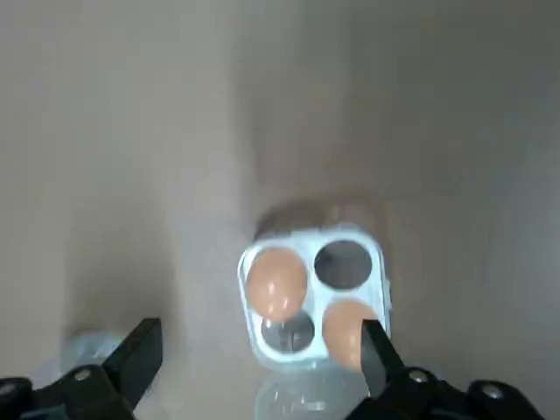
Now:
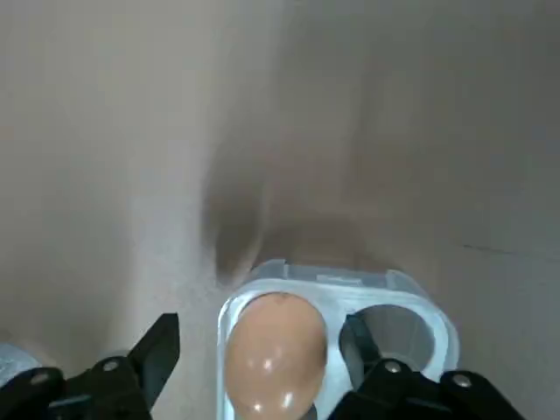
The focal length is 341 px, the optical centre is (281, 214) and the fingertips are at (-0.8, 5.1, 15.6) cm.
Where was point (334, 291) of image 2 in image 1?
[305, 239]
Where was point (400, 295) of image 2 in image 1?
[346, 232]
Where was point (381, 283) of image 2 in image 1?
[333, 227]
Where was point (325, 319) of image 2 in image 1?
[303, 257]
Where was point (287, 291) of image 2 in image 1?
[277, 244]
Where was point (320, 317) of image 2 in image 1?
[299, 256]
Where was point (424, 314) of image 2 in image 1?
[362, 241]
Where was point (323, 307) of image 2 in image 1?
[300, 250]
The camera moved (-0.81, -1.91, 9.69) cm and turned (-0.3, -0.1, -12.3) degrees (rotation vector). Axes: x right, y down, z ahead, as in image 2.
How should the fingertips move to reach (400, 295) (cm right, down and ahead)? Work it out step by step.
Same point in image 1: (346, 232)
Lens distortion: small
With the camera's turn undone = (346, 232) rotated by (0.3, 0.1, 12.3) degrees = (341, 244)
Disparity in x = 341 − 400 = -59 px
Pixels from centre = 341 − 281 = 60 px
Depth = (focal length × move right − pixels from centre × move ahead) ÷ disparity = (341 × (-0.81) − 60 × 9.69) ÷ (-59) = (-276.21 − 581.4) ÷ (-59) = -857.61 ÷ (-59) = 14.5 cm
Right of the camera = (x − centre x) × depth ÷ focal length = (400 − 281) × 14.5 ÷ 341 = 5.1 cm
Down from the camera = (y − centre y) × depth ÷ focal length = (295 − 214) × 14.5 ÷ 341 = 3.4 cm
From the fingertips = (right, down, depth) − fingertips = (5.1, 3.4, 14.5) − (-0.8, 5.1, 15.6) = (5.9, -1.7, -1.1) cm
Would closing now pinch that exact spot? no
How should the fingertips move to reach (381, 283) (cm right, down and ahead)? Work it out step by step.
Same point in image 1: (333, 227)
Lens distortion: small
With the camera's turn undone = (333, 227) rotated by (0.3, 0.1, 12.3) degrees = (330, 236)
Disparity in x = 330 − 381 = -51 px
Pixels from centre = 330 − 281 = 49 px
Depth = (focal length × move right − pixels from centre × move ahead) ÷ disparity = (341 × (-0.81) − 49 × 9.69) ÷ (-51) = (-276.21 − 474.81) ÷ (-51) = -751.02 ÷ (-51) = 14.7 cm
Right of the camera = (x − centre x) × depth ÷ focal length = (381 − 281) × 14.7 ÷ 341 = 4.3 cm
Down from the camera = (y − centre y) × depth ÷ focal length = (283 − 214) × 14.7 ÷ 341 = 3.0 cm
From the fingertips = (right, down, depth) − fingertips = (4.3, 3.0, 14.7) − (-0.8, 5.1, 15.6) = (5.1, -2.1, -0.9) cm
Would closing now pinch that exact spot? no
